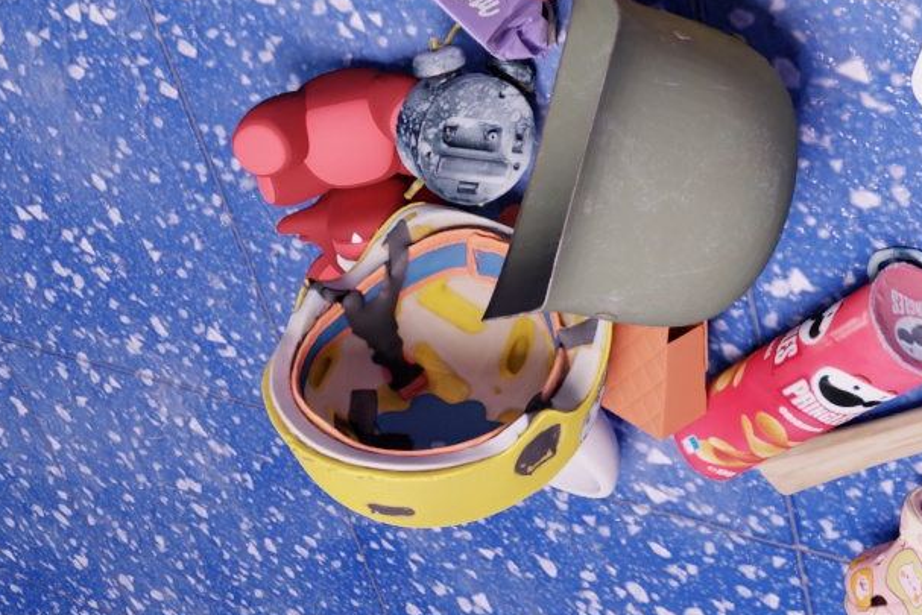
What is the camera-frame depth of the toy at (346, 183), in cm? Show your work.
Edge pixels: (325, 73), (324, 278)
Actual size across the line of sight ~ 15.2 cm
Size in the image = sqrt((325 - 324)**2 + (278 - 73)**2) = 205 px
Focal length ~ 1390 px
Distance from the camera = focal length * actual size / size in the image = 1390 * 15.2 / 205 = 103.1 cm
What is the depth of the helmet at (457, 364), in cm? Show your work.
Edge pixels: (265, 369), (607, 369)
Actual size across the line of sight ~ 22.5 cm
Size in the image = 607 - 265 = 342 px
Distance from the camera = focal length * actual size / size in the image = 1390 * 22.5 / 342 = 91.4 cm
